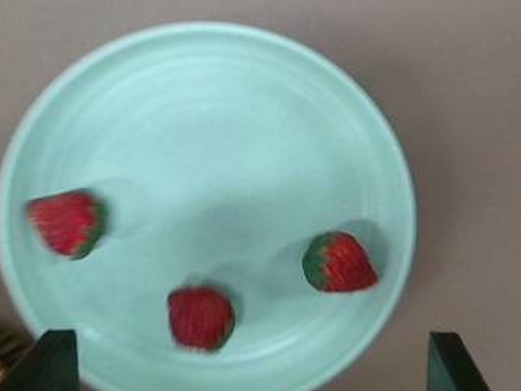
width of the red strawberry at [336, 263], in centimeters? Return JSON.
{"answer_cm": 3.3}
